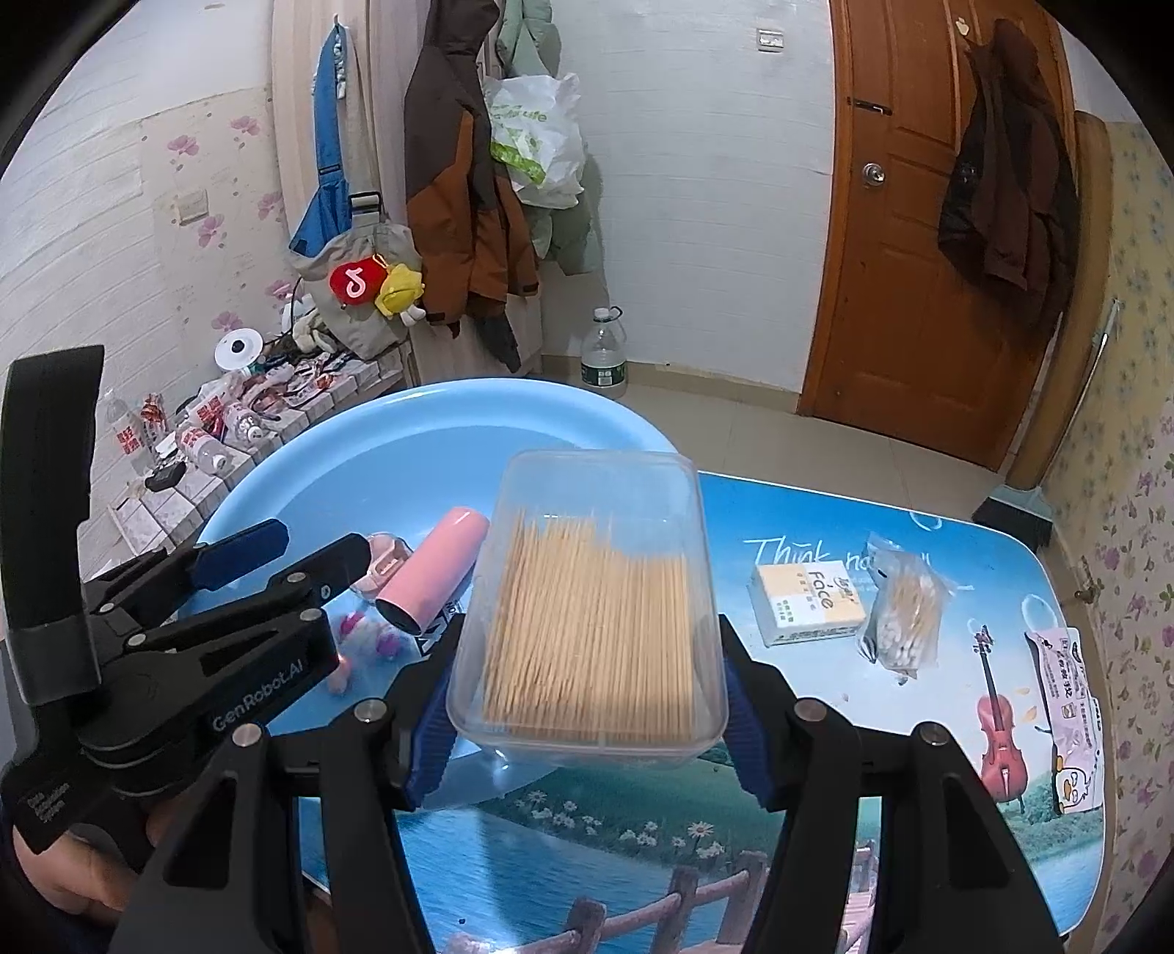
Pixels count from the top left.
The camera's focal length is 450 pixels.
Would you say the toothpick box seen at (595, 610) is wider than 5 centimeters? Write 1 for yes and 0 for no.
1

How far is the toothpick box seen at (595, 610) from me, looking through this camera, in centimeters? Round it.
Roughly 11 centimeters.

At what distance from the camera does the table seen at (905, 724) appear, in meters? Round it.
Somewhere near 0.18 meters.

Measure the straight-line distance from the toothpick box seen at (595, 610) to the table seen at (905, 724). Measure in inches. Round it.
approx 8 inches

